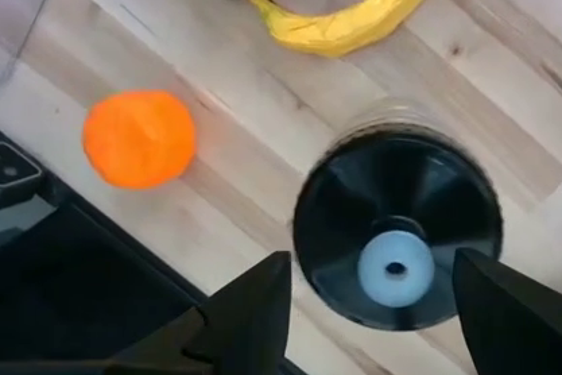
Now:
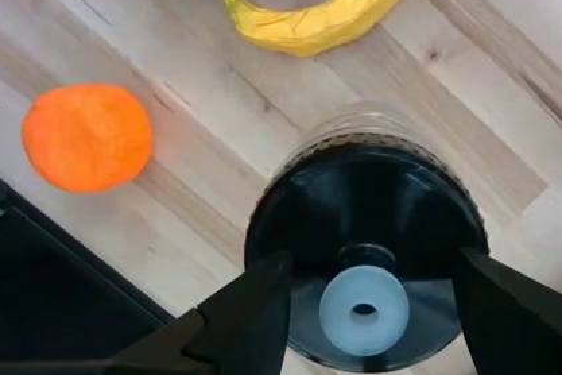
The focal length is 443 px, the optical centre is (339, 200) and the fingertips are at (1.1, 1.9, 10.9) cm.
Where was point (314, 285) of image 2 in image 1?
[352, 250]
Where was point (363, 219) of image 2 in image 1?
[392, 197]
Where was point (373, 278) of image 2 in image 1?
[404, 241]
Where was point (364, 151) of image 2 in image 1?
[392, 138]
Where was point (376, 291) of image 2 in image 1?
[406, 252]
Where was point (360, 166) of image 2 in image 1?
[389, 152]
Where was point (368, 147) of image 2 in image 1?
[395, 134]
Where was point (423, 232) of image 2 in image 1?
[444, 203]
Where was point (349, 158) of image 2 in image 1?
[380, 144]
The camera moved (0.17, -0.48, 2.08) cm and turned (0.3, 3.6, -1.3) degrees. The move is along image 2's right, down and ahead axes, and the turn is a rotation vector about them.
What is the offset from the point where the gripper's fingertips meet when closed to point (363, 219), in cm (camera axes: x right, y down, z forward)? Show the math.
Match in image 1: (392, 197)
Lens distortion: small
Corrected for the turn = (392, 197) rotated by (-0.3, -3.6, 1.3) degrees = (364, 200)
Shift in y = 200 - 219 = -19 px
Pixels from centre = 200 - 200 = 0 px
Depth = (focal length · move down - pixels from centre · move ahead) / shift = (443 · (-0.48) - 0 · 2.08) / (-19) = (-212.64 - 0) / (-19) = -212.64 / (-19) = 11.2 cm
Right of the camera = (x - centre x) · depth / focal length = (363 - 339) · 11.2 / 443 = 0.6 cm
Down from the camera = (y - centre y) · depth / focal length = (219 - 200) · 11.2 / 443 = 0.5 cm
Offset = (right, down, depth) - fingertips = (0.6, 0.5, 11.2) - (1.1, 1.9, 10.9) = (-0.5, -1.4, 0.3) cm
Is that point where the fingertips would close? maybe
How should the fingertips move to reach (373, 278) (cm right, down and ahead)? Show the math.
Match in image 1: (404, 241)
Lens distortion: small
Corrected for the turn = (404, 241) rotated by (-0.3, -3.6, 1.3) degrees = (375, 244)
Shift in y = 244 - 278 = -34 px
Pixels from centre = 244 - 200 = 44 px
Depth = (focal length · move down - pixels from centre · move ahead) / shift = (443 · (-0.48) - 44 · 2.08) / (-34) = (-212.64 - 91.52) / (-34) = -304.16 / (-34) = 8.9 cm
Right of the camera = (x - centre x) · depth / focal length = (373 - 339) · 8.9 / 443 = 0.7 cm
Down from the camera = (y - centre y) · depth / focal length = (278 - 200) · 8.9 / 443 = 1.6 cm
Offset = (right, down, depth) - fingertips = (0.7, 1.6, 8.9) - (1.1, 1.9, 10.9) = (-0.4, -0.3, -2.0) cm
Is that point where the fingertips would close? yes
